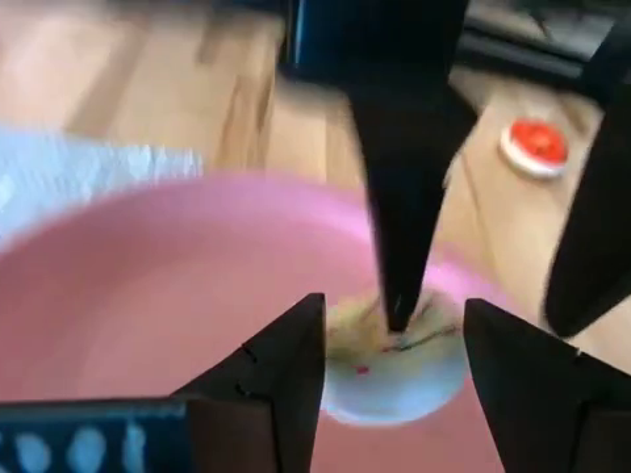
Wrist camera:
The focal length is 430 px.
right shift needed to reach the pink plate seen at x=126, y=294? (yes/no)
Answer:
No
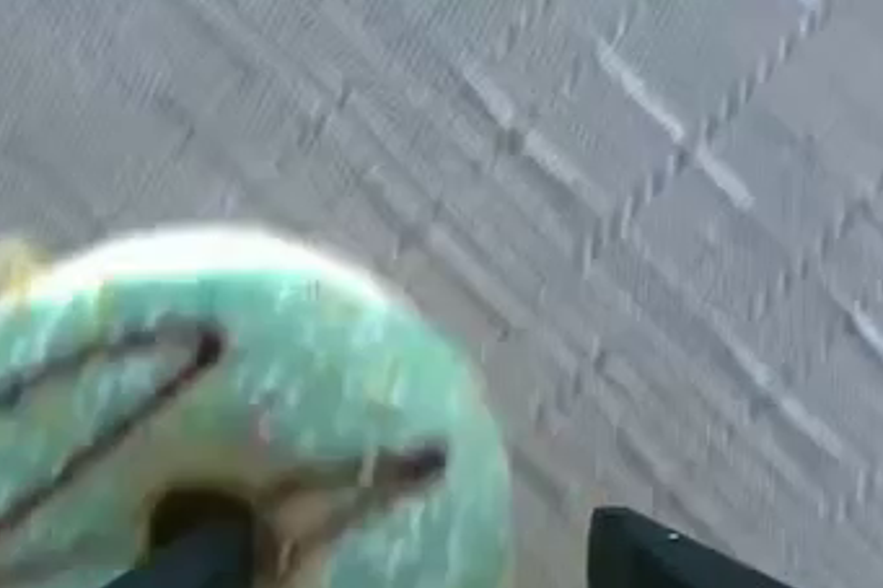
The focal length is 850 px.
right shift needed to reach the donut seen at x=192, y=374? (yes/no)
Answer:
No
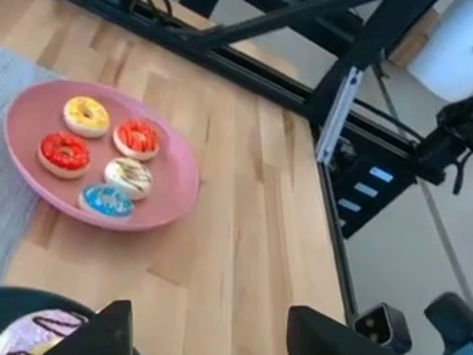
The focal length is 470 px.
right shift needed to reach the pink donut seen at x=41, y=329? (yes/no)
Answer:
No
